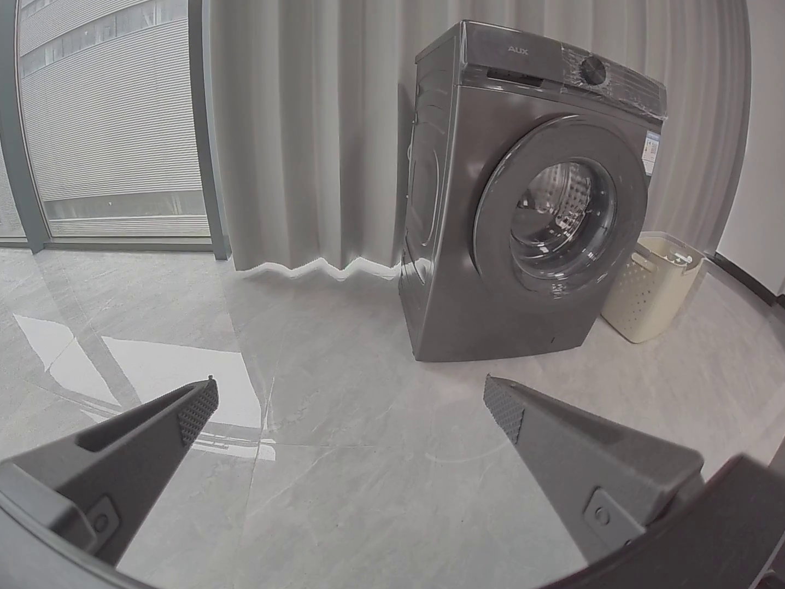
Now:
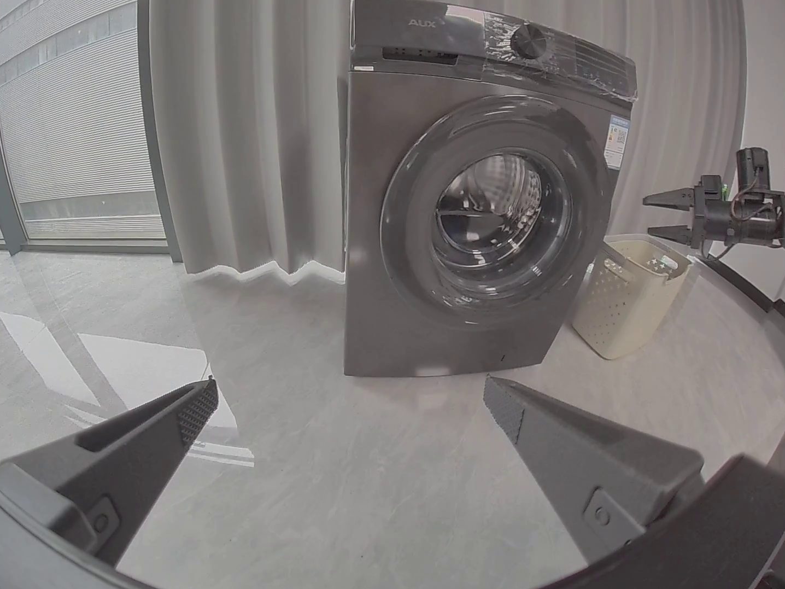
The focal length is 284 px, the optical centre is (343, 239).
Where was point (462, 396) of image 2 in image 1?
[519, 376]
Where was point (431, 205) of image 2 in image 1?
[513, 204]
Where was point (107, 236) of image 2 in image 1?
[140, 234]
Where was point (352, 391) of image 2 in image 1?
[424, 375]
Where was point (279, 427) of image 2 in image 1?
[363, 413]
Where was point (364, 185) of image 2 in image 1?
[462, 186]
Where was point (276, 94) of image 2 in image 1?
[338, 96]
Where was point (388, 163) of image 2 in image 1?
[483, 167]
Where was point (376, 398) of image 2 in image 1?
[447, 381]
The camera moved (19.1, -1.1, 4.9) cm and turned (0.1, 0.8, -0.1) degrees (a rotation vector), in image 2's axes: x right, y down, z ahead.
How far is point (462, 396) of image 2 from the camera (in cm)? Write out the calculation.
Match in image 1: (519, 376)
Lens distortion: too large to triangulate
Estimated depth ≈ 65.3 cm
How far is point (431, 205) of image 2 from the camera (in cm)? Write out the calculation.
Match in image 1: (513, 204)
Lens distortion: too large to triangulate
Estimated depth ≈ 49.6 cm
